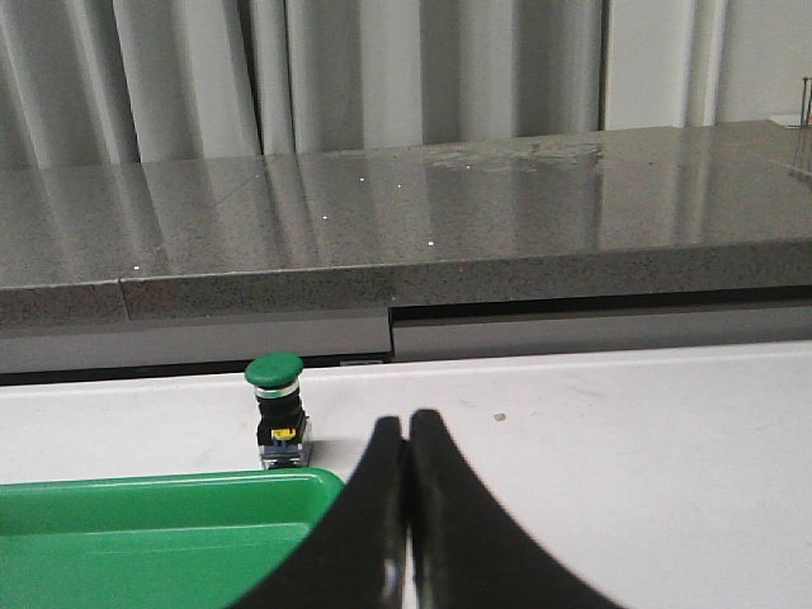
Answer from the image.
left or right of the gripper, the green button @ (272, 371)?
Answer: left
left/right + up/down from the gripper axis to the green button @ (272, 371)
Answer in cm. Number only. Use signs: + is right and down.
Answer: [-9.0, 12.4]
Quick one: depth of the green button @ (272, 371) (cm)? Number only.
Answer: 41.2
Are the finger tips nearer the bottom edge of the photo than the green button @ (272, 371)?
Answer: yes
